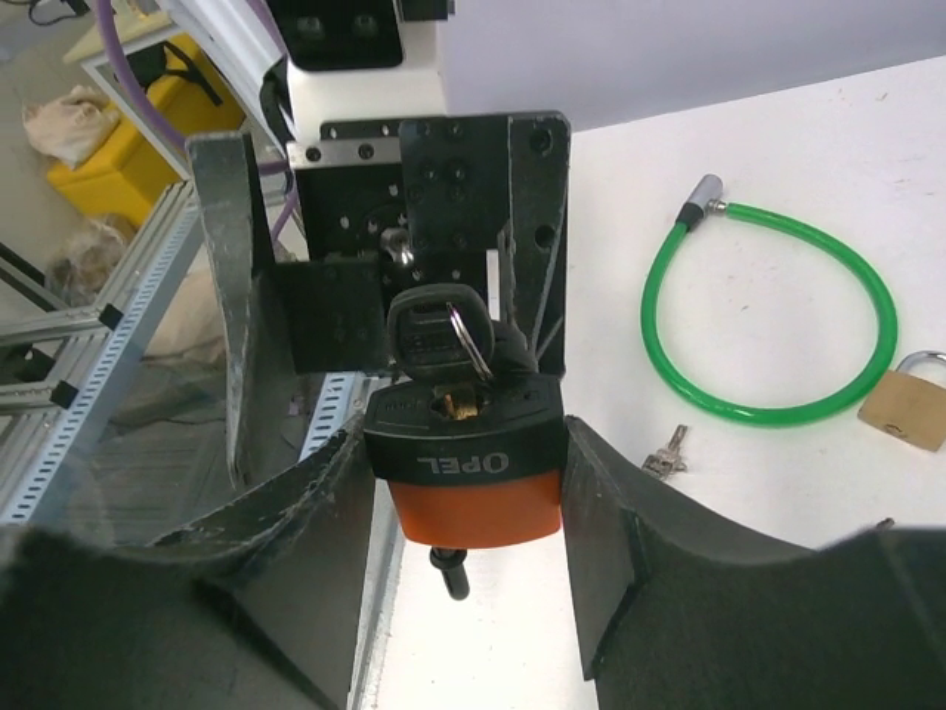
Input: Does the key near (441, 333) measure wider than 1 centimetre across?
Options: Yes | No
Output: Yes
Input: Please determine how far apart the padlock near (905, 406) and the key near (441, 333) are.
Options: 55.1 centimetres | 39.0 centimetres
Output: 39.0 centimetres
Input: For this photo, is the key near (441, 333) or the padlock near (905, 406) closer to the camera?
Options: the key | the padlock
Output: the key
